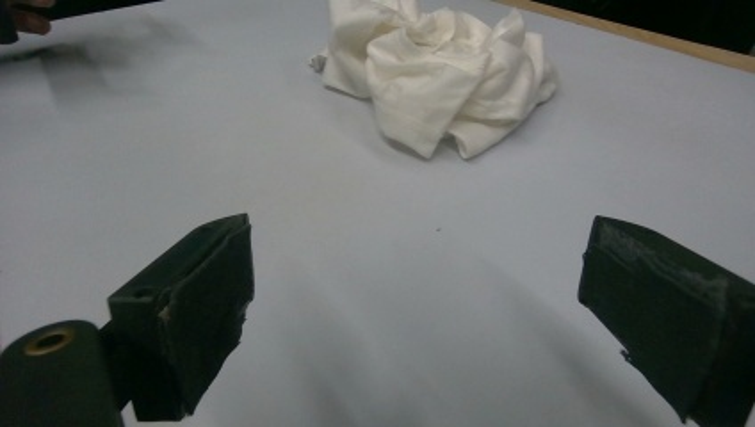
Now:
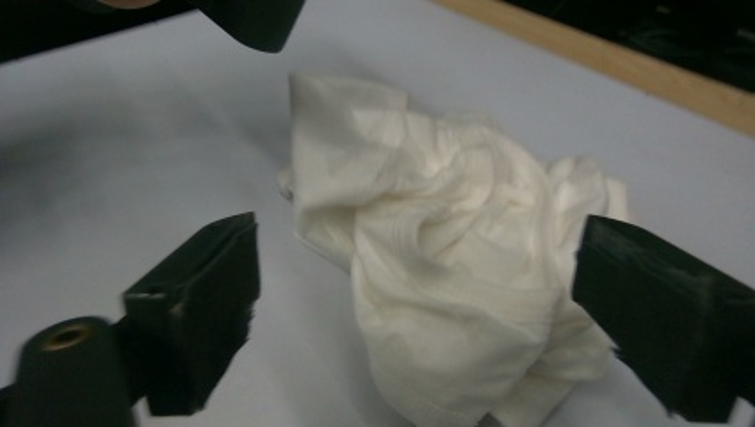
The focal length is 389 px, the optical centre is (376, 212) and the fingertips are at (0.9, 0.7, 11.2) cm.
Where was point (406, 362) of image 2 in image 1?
[399, 94]
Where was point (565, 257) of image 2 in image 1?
[495, 47]
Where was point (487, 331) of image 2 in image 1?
[446, 72]
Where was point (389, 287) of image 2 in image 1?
[388, 63]
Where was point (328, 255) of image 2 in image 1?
[347, 88]
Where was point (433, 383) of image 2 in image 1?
[414, 102]
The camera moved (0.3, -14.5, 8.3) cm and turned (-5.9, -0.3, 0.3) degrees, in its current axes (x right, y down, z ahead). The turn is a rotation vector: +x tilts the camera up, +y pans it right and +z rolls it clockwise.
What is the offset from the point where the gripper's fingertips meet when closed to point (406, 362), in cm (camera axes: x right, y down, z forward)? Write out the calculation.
Match in image 1: (399, 94)
Lens distortion: small
Without the rotation = (399, 94) rotated by (5.9, 0.3, -0.3) degrees = (401, 49)
Disparity in y = 49 - 362 = -313 px
Pixels from centre = 49 - 212 = -163 px
Depth = (focal length * move down - pixels from centre * move ahead) / disparity = (389 * (-14.5) - (-163) * 8.3) / (-313) = (-5640.5 - (-1352.9)) / (-313) = -4287.6 / (-313) = 13.7 cm
Right of the camera = (x - centre x) * depth / focal length = (406 - 376) * 13.7 / 389 = 1.1 cm
Down from the camera = (y - centre y) * depth / focal length = (362 - 212) * 13.7 / 389 = 5.3 cm
From the fingertips = (right, down, depth) - fingertips = (1.1, 5.3, 13.7) - (0.9, 0.7, 11.2) = (0.2, 4.6, 2.5) cm
Would closing now pinch that exact spot? no
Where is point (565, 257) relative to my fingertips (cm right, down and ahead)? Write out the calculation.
Match in image 1: (495, 47)
Lens distortion: small
Without the rotation = (495, 47) rotated by (5.9, 0.3, -0.3) degrees = (502, -4)
Disparity in y = -4 - 257 = -261 px
Pixels from centre = -4 - 212 = -216 px
Depth = (focal length * move down - pixels from centre * move ahead) / disparity = (389 * (-14.5) - (-216) * 8.3) / (-261) = (-5640.5 - (-1792.8)) / (-261) = -3847.7 / (-261) = 14.7 cm
Right of the camera = (x - centre x) * depth / focal length = (565 - 376) * 14.7 / 389 = 7.1 cm
Down from the camera = (y - centre y) * depth / focal length = (257 - 212) * 14.7 / 389 = 1.7 cm
From the fingertips = (right, down, depth) - fingertips = (7.1, 1.7, 14.7) - (0.9, 0.7, 11.2) = (6.2, 1.0, 3.5) cm
Would closing now pinch that exact spot? no
